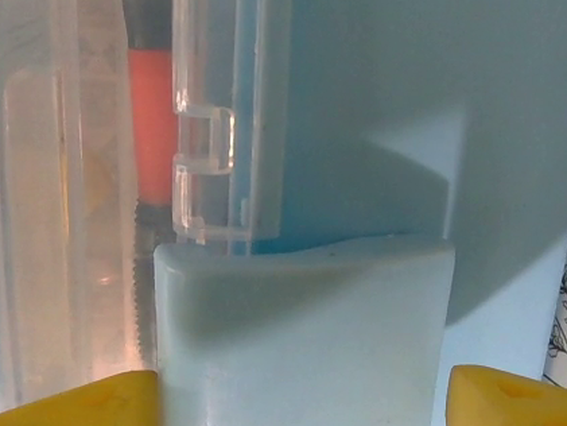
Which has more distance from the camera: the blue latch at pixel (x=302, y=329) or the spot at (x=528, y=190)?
The spot at (x=528, y=190)
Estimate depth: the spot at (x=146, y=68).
~0.09 metres
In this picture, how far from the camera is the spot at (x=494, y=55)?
~0.09 metres
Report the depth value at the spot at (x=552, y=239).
~0.11 metres
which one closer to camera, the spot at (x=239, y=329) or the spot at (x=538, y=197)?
The spot at (x=239, y=329)
